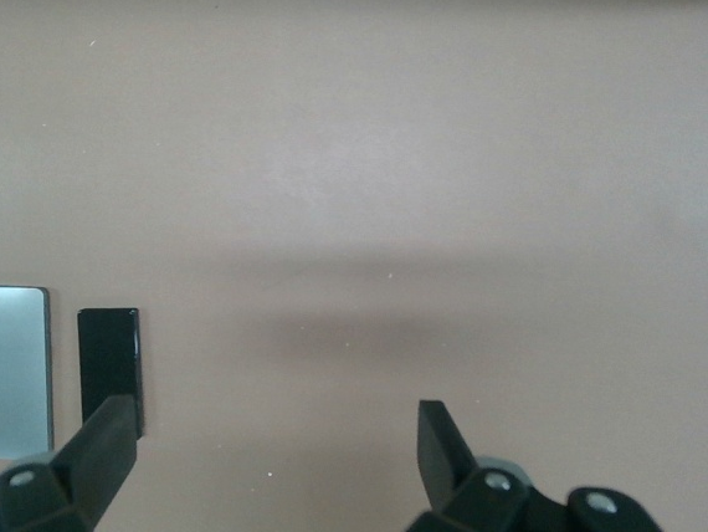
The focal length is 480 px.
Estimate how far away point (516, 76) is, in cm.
52.4
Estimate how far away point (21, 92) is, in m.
0.56
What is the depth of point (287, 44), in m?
0.54
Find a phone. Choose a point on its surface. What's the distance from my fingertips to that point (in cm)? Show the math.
Where the fingertips would meet: pixel (282, 410), depth ~ 16.4 cm
Phone: pixel (109, 363), depth ~ 56.8 cm
Ahead = object depth - fingertip depth = 56.8 - 16.4 = 40.4 cm
Right of the fingertips ~ -23.1 cm
Down from the fingertips ~ 9.2 cm
Distance = sqrt(ahead**2 + right**2 + down**2) = sqrt(40.4**2 + (-23.1)**2 + 9.2**2) = 47.4 cm
